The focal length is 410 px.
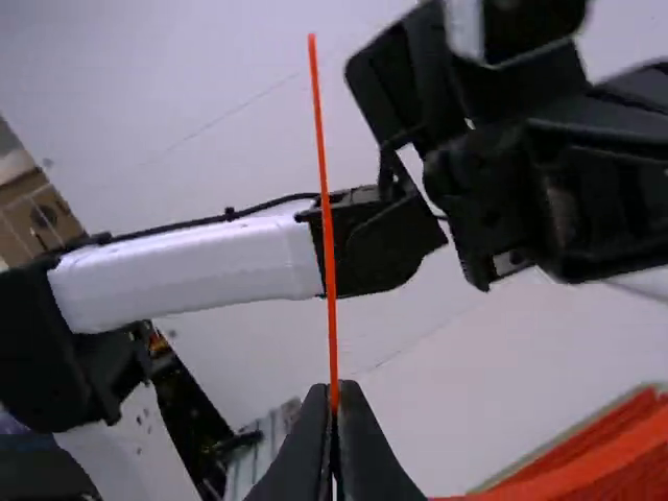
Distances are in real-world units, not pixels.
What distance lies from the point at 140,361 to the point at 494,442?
1.565 ft

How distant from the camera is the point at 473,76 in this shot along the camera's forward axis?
161mm

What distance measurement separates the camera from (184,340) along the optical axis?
0.822 meters

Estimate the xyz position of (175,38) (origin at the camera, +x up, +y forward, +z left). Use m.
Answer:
(0.387, 0.723, 0.284)

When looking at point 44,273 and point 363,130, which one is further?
point 363,130

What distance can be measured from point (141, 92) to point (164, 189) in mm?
175

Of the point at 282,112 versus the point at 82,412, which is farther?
the point at 282,112

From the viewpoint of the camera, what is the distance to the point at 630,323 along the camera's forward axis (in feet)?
2.056

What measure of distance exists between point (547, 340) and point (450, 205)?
0.632 meters

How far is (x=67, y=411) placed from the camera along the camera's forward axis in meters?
0.281

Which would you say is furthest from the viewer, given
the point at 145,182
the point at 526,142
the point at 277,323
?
the point at 277,323

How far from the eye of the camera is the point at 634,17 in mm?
627

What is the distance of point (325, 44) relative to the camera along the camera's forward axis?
0.766 m

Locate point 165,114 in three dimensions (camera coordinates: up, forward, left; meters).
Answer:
(0.257, 0.742, 0.310)

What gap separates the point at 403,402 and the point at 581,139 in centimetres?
68.8

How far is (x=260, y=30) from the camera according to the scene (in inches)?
29.29

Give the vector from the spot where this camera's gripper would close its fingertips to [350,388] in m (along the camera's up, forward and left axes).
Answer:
(0.007, -0.008, -0.002)

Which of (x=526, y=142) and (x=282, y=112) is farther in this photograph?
(x=282, y=112)

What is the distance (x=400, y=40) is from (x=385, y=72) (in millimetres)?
18

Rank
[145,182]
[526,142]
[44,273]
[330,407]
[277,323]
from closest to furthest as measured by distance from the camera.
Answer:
1. [330,407]
2. [526,142]
3. [44,273]
4. [145,182]
5. [277,323]

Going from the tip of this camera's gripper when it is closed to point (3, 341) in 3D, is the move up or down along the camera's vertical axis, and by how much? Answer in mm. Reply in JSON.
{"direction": "down", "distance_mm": 22}

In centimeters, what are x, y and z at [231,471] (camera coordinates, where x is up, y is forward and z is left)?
(-40.0, 75.2, 19.3)

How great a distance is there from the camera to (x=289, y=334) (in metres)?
0.855

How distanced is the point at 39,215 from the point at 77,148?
2172 mm

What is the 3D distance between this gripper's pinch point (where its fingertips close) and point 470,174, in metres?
0.097

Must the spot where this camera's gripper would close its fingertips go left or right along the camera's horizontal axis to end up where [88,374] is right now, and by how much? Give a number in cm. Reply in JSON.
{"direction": "left", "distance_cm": 17.3}

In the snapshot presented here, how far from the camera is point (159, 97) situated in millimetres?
736
